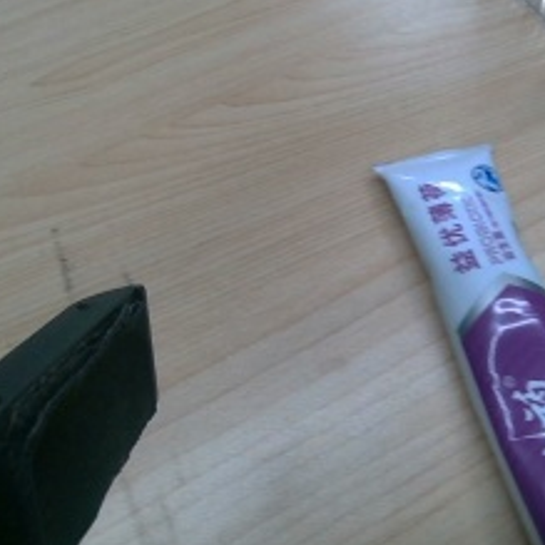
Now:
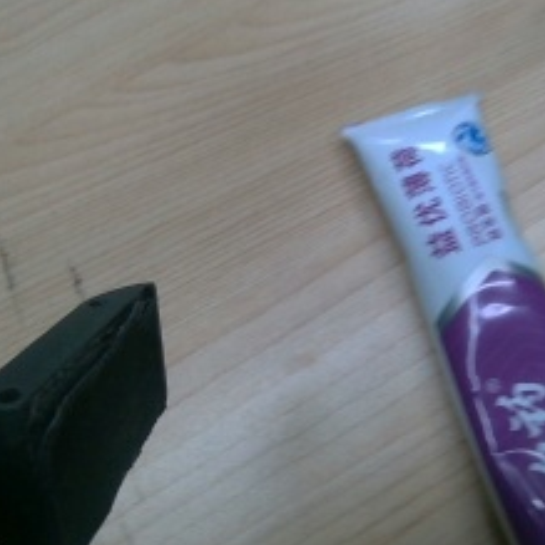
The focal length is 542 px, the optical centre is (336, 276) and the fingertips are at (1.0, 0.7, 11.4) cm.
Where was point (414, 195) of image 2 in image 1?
[439, 221]
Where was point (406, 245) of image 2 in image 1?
[431, 263]
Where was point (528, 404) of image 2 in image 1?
[539, 399]
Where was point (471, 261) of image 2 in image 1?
[490, 277]
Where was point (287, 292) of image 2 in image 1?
[323, 302]
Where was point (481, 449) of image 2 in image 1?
[499, 438]
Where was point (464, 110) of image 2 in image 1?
[480, 155]
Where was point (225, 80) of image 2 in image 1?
[270, 123]
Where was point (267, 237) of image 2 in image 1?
[305, 255]
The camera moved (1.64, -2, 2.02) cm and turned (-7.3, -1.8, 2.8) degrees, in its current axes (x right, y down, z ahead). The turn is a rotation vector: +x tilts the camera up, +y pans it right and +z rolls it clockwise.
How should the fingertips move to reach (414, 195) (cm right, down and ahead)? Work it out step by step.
Match in image 1: (439, 221)
Lens distortion: small
Without the rotation = (439, 221) rotated by (7.3, 1.8, -2.8) degrees = (455, 144)
Parallax in y = 144 - 195 = -51 px
Pixels from centre = 144 - 276 = -132 px
Depth = (focal length × move down - pixels from centre × move ahead) / parallax = (542 × (-2) - (-132) × 2.02) / (-51) = (-1084 - (-266.64)) / (-51) = -817.36 / (-51) = 16.0 cm
Right of the camera = (x - centre x) × depth / focal length = (414 - 336) × 16.0 / 542 = 2.3 cm
Down from the camera = (y - centre y) × depth / focal length = (195 - 276) × 16.0 / 542 = -2.4 cm
From the fingertips = (right, down, depth) - fingertips = (2.3, -2.4, 16.0) - (1.0, 0.7, 11.4) = (1.3, -3.1, 4.6) cm
If I closed now, would that point be between the fingertips? no
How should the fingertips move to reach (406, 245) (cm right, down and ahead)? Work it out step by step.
Match in image 1: (431, 263)
Lens distortion: small
Without the rotation = (431, 263) rotated by (7.3, 1.8, -2.8) degrees = (447, 188)
Parallax in y = 188 - 245 = -57 px
Pixels from centre = 188 - 276 = -88 px
Depth = (focal length × move down - pixels from centre × move ahead) / parallax = (542 × (-2) - (-88) × 2.02) / (-57) = (-1084 - (-177.76)) / (-57) = -906.24 / (-57) = 15.9 cm
Right of the camera = (x - centre x) × depth / focal length = (406 - 336) × 15.9 / 542 = 2.1 cm
Down from the camera = (y - centre y) × depth / focal length = (245 - 276) × 15.9 / 542 = -0.9 cm
From the fingertips = (right, down, depth) - fingertips = (2.1, -0.9, 15.9) - (1.0, 0.7, 11.4) = (1.1, -1.6, 4.5) cm
If I closed now, would that point be between the fingertips? no
